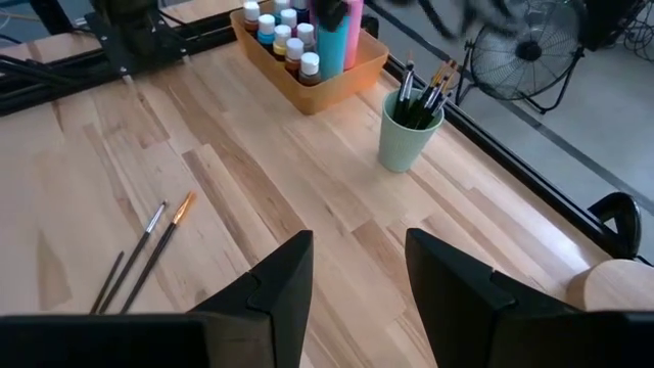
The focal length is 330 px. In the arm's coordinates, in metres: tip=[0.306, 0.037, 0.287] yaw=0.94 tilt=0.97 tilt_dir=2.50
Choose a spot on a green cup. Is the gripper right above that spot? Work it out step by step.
Green cup: at (403, 141)
Spot straight below the gripper: (335, 360)
Offset right in the image ≈ 0.087 m
Offset up in the image ≈ 0.252 m
Image right, in the arm's axes = (cos(yaw), sin(yaw)) = (cos(0.94), sin(0.94)) = (0.590, 0.808)
Image up, in the arm's axes = (-sin(yaw), cos(yaw)) = (-0.808, 0.590)
Move = offset right * image right + offset up * image up = 0.087 * (0.590, 0.808) + 0.252 * (-0.808, 0.590) = (-0.152, 0.219) m
Goal = tip + move = (0.306, 0.037) + (-0.152, 0.219) = (0.154, 0.256) m
Length of the move = sqrt((-0.152)^2 + 0.219^2) = 0.267 m
Lined up (within 0.02 m)? 0.267 >= 0.02, so no
